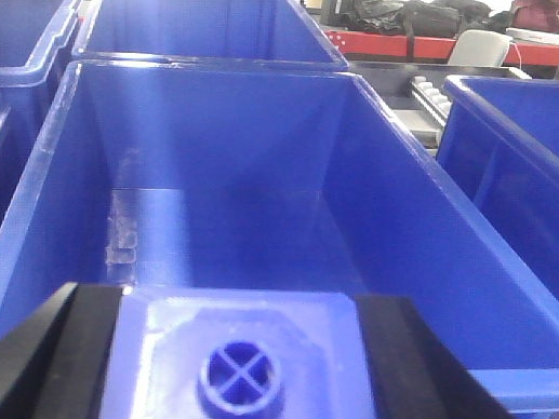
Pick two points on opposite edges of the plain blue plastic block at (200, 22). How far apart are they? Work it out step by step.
Physical size ≈ 33.6 cm
Endpoints: (87, 17), (318, 28)
Apparent size = √((318 − 87)² + (28 − 17)²) = 231 px
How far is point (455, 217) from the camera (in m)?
0.420
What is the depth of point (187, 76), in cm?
62.3
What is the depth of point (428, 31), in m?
2.395
